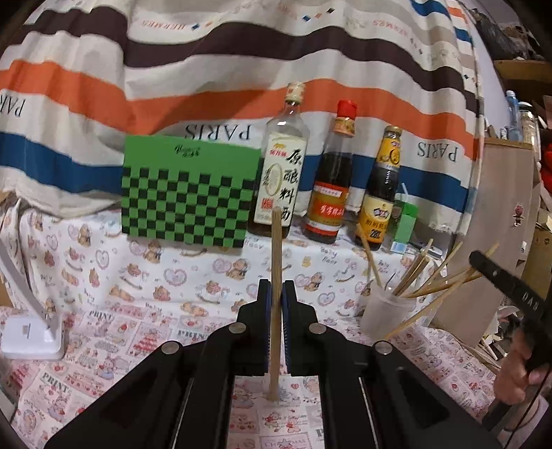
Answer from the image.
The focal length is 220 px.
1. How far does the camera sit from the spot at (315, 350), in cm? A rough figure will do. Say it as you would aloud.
Seven centimetres
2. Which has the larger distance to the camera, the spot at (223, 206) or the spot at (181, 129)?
The spot at (181, 129)
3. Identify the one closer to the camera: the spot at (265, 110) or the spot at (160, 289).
The spot at (160, 289)
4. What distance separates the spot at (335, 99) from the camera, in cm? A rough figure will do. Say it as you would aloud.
Thirty-three centimetres
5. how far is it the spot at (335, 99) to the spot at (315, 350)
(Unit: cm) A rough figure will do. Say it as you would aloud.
Thirty-nine centimetres
